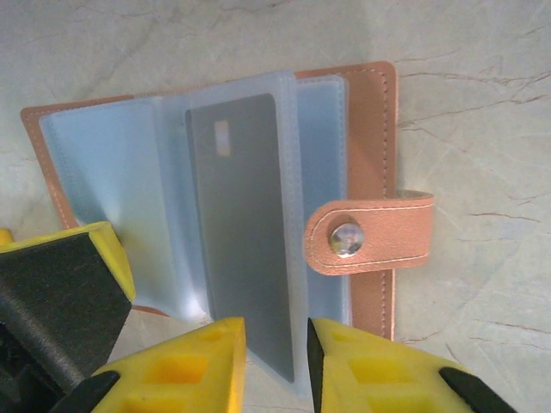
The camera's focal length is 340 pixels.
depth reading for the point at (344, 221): 9 cm
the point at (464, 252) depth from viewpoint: 11 cm
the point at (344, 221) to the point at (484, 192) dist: 5 cm
